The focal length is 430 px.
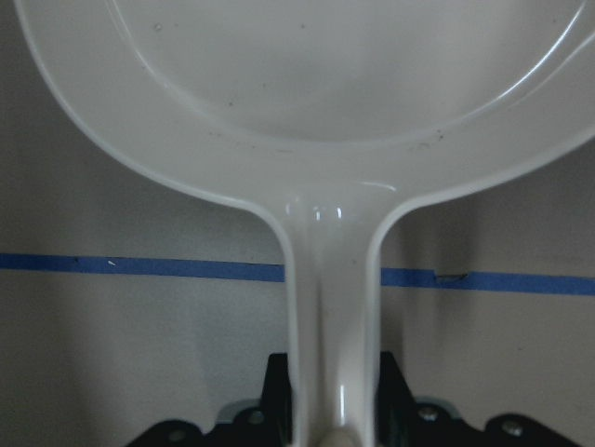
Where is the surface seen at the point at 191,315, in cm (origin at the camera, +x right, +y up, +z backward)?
(-6.0, -5.0, -24.0)

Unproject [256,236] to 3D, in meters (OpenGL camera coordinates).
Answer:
(-0.021, -0.006, -0.219)

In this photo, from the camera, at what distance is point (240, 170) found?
0.166 meters

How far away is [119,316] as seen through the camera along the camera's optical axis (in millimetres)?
247

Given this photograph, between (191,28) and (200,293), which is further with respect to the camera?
(200,293)

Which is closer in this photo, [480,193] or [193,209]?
[480,193]

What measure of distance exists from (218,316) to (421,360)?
11.2cm

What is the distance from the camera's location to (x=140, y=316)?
0.804ft

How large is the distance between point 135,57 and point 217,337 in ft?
0.488

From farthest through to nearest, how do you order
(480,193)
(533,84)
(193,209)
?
1. (193,209)
2. (480,193)
3. (533,84)

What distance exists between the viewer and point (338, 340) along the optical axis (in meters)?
0.145

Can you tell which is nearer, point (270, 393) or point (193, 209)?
point (270, 393)

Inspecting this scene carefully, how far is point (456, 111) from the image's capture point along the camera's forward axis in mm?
180

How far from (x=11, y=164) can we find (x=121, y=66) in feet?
0.320

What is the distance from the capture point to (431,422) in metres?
0.106

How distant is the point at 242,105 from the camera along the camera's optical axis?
0.191 m

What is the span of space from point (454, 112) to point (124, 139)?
0.430 ft

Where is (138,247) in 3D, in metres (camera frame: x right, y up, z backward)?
(-0.085, -0.012, -0.230)

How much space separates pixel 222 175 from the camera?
0.161 m

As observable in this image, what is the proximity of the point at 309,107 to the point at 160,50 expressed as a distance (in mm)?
68

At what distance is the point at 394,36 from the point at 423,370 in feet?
0.548

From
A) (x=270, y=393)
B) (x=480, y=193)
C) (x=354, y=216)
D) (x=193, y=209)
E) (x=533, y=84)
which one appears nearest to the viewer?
(x=270, y=393)

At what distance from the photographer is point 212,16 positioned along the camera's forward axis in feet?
0.601
